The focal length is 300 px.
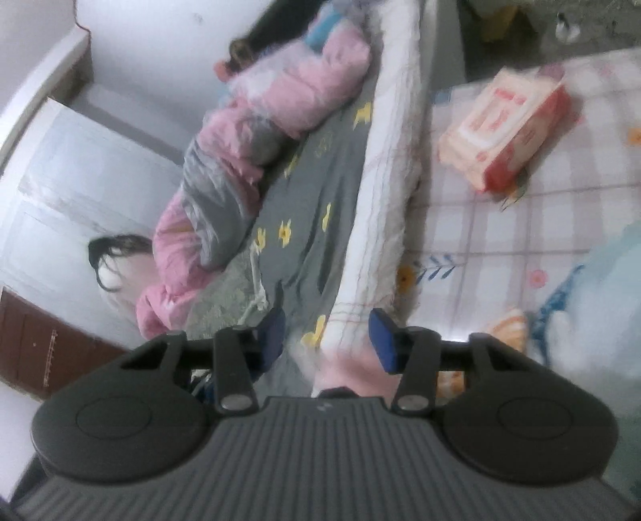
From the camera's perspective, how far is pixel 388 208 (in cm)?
38.6

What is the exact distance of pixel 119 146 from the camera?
230.2 cm

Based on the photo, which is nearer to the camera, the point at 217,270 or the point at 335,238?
the point at 335,238

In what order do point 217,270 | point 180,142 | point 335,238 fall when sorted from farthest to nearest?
point 180,142, point 217,270, point 335,238

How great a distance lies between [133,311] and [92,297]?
1.55 m

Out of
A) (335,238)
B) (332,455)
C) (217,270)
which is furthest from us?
(217,270)

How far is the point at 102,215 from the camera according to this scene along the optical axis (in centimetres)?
220.1

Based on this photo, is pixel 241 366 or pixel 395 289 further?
pixel 395 289

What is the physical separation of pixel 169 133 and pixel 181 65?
110.6 cm

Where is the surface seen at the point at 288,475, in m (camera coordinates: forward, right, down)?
(0.037, -0.006, 0.037)

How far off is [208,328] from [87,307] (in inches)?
91.25

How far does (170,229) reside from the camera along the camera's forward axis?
3.099 feet

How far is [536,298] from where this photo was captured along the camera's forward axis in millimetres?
240

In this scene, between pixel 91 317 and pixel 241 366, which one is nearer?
pixel 241 366

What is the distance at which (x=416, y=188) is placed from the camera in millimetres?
426

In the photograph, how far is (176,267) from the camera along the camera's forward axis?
35.27 inches

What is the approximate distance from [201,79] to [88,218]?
1682 mm

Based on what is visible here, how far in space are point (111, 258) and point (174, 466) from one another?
147.2cm

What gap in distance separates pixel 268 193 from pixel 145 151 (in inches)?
92.44

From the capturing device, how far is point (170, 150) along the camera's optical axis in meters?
2.89

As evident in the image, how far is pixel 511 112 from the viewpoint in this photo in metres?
0.28

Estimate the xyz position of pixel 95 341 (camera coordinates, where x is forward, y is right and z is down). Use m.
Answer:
(2.000, -2.081, 0.857)

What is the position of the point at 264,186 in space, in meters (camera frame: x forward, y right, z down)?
(0.969, -0.205, -0.199)
